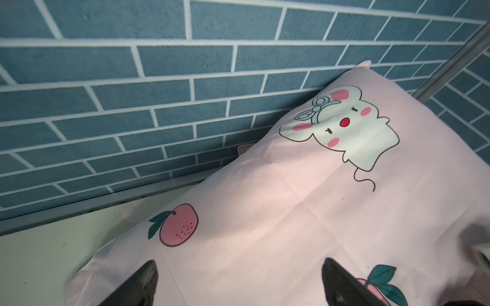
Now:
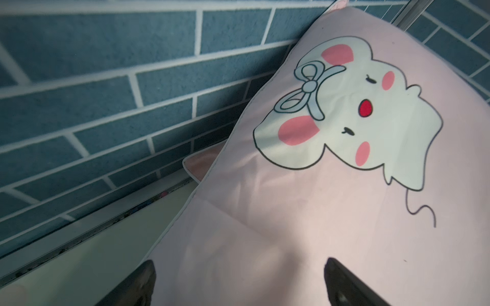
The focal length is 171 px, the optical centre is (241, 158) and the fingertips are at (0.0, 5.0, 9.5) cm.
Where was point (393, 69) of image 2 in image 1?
[372, 106]
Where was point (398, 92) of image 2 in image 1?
[371, 118]
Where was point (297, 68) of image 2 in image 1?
[314, 100]
